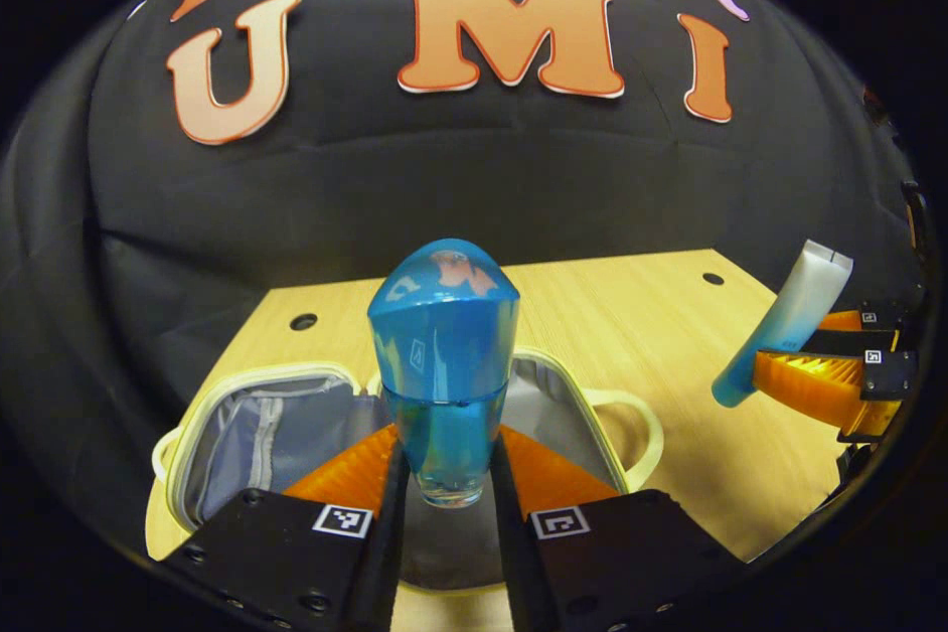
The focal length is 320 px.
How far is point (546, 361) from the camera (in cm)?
34.6
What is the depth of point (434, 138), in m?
0.460
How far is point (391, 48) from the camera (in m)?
0.352
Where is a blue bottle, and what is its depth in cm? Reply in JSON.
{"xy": [446, 302], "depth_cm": 7.7}
